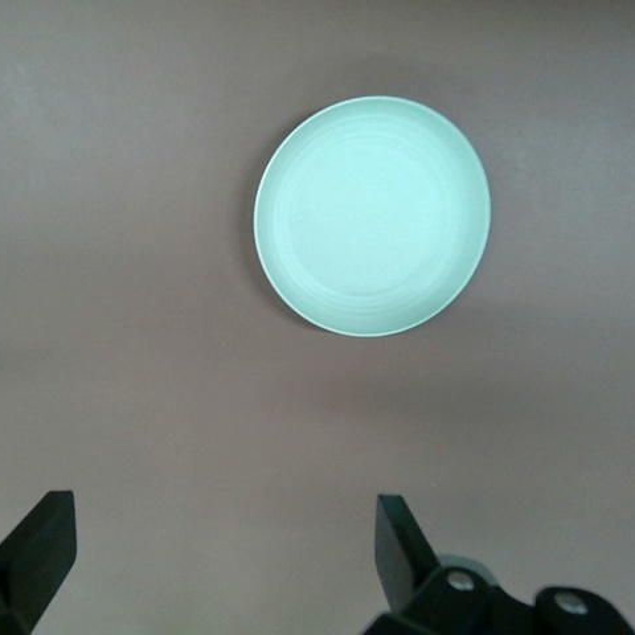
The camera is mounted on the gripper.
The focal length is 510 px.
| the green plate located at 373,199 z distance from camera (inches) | 19.7 |
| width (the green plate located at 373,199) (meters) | 0.226 |
